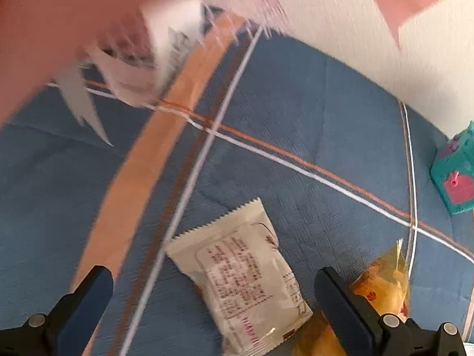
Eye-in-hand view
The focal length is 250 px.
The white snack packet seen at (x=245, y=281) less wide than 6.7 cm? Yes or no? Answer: yes
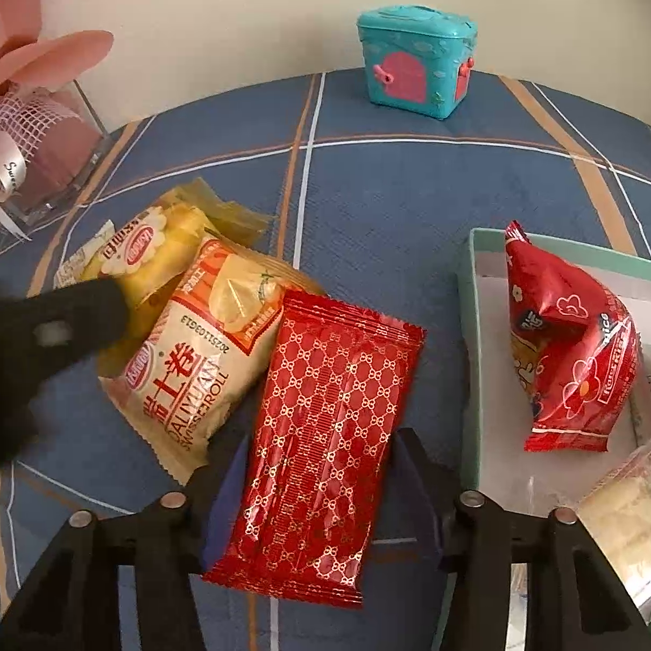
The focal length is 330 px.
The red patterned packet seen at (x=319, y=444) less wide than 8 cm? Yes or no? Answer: yes
